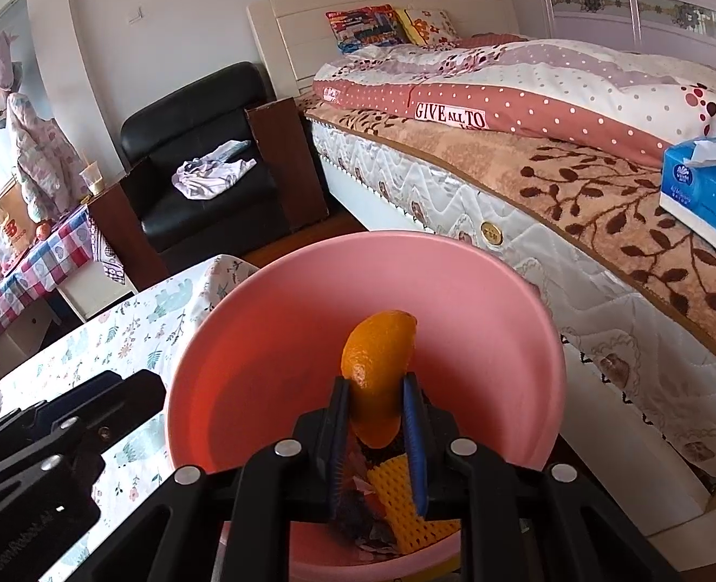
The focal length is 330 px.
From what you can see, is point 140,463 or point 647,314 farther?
point 647,314

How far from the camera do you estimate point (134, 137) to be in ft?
4.23

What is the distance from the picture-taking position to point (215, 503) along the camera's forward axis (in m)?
0.06

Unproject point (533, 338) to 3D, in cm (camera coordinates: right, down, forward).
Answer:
(9.2, 2.5, 15.7)

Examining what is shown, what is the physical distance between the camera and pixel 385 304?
0.27 meters

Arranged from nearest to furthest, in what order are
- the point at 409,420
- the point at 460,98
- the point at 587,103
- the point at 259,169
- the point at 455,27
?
the point at 409,420, the point at 587,103, the point at 460,98, the point at 259,169, the point at 455,27

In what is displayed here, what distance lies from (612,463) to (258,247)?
1332mm

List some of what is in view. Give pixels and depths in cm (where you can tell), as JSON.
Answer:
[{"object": "yellow foam net", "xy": [400, 505]}, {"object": "pink basin", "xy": [481, 310], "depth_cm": 21.4}]

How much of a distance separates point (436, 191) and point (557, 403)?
487 mm

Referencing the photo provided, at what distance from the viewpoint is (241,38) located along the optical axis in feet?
4.41

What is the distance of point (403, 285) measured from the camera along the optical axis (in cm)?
25.6

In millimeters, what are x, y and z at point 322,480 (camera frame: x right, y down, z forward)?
(-9, 45, 71)

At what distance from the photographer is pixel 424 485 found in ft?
0.22

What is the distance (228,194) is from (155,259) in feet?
1.36

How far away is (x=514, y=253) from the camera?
418mm

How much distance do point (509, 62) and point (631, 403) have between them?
0.56 meters

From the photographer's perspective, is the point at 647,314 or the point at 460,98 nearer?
the point at 647,314

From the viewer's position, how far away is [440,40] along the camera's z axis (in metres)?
1.41
